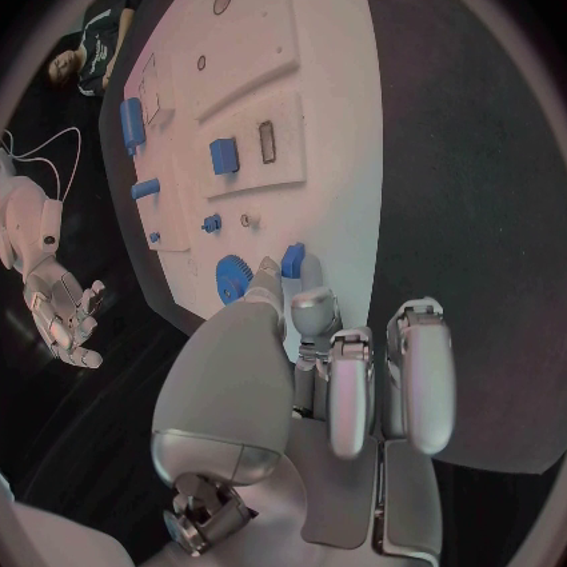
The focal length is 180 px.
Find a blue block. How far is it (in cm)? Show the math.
Location: (224, 151)
Opposite edges: (221, 138), (227, 172)
Apparent size = sqrt((227 - 221)^2 + (172 - 138)^2) = 35 px
Real size: about 2.3 cm
Depth = focal length * real size / apparent size = 180 * 2.3 / 35 = 11.8 cm
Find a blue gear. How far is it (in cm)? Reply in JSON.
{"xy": [232, 274], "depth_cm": 18.4}
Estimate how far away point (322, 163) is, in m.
0.105
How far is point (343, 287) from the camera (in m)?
0.140
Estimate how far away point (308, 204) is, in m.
0.124
